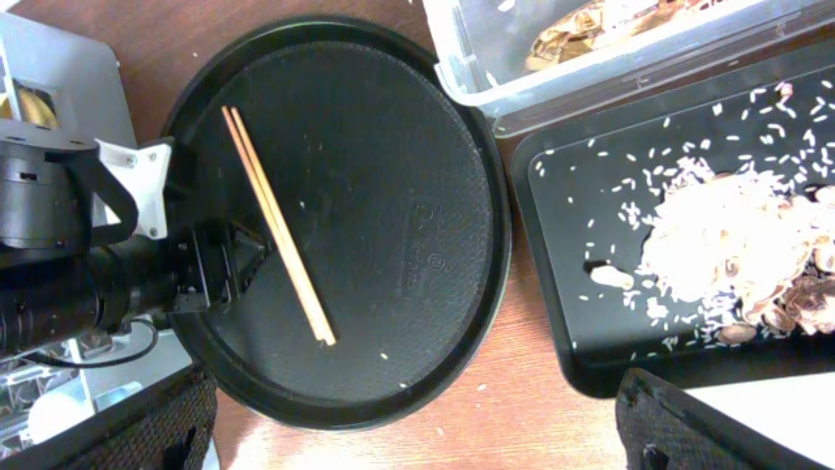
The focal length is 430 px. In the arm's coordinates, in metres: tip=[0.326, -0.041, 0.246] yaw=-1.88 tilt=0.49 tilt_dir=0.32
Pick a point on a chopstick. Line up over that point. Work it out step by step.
Chopstick: at (300, 280)
Where the gripper would land: (508, 270)
Offset right in the image ≈ -0.190 m
Offset up in the image ≈ -0.019 m
Image right, in the arm's axes = (cos(yaw), sin(yaw)) = (cos(-1.88), sin(-1.88)) = (-0.304, -0.953)
Image up, in the arm's axes = (-sin(yaw), cos(yaw)) = (0.953, -0.304)
Move = offset right × image right + offset up × image up = -0.190 × (-0.304, -0.953) + (-0.019) × (0.953, -0.304) = (0.040, 0.187) m
New position = tip + move = (0.326, -0.041) + (0.040, 0.187) = (0.366, 0.146) m
Distance to move = √(0.040² + 0.187²) = 0.191 m
Lined up to begin with (within 0.02 m)? 0.191 ≥ 0.02, so no
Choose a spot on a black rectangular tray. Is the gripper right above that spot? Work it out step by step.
Black rectangular tray: at (602, 332)
Where the gripper would land: (508, 270)
Offset right in the image ≈ 0.069 m
Offset up in the image ≈ -0.046 m
Image right, in the arm's axes = (cos(yaw), sin(yaw)) = (cos(-1.88), sin(-1.88)) = (-0.304, -0.953)
Image up, in the arm's axes = (-sin(yaw), cos(yaw)) = (0.953, -0.304)
Move = offset right × image right + offset up × image up = 0.069 × (-0.304, -0.953) + (-0.046) × (0.953, -0.304) = (-0.065, -0.052) m
New position = tip + move = (0.326, -0.041) + (-0.065, -0.052) = (0.261, -0.093) m
Distance to move = √((-0.065)² + (-0.052)²) = 0.083 m
Lined up (within 0.02 m)? 0.083 ≥ 0.02, so no
